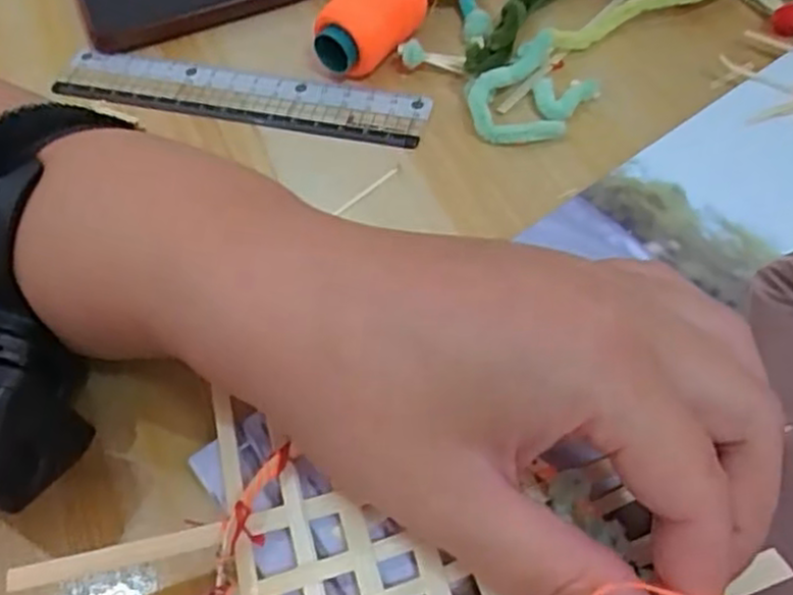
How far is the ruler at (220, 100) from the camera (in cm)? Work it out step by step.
Opposite edges: (68, 68), (423, 125)
True size ~ 14.9 cm
Size in the image = sqrt((423 - 68)**2 + (125 - 68)**2) = 360 px
Focal length ~ 750 px
Depth = focal length * true size / size in the image = 750 * 14.9 / 360 = 31.0 cm
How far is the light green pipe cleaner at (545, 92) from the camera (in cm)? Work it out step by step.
Opposite edges: (495, 144), (588, 80)
True size ~ 4.4 cm
Size in the image = sqrt((588 - 495)**2 + (144 - 80)**2) = 113 px
Depth = focal length * true size / size in the image = 750 * 4.4 / 113 = 29.2 cm
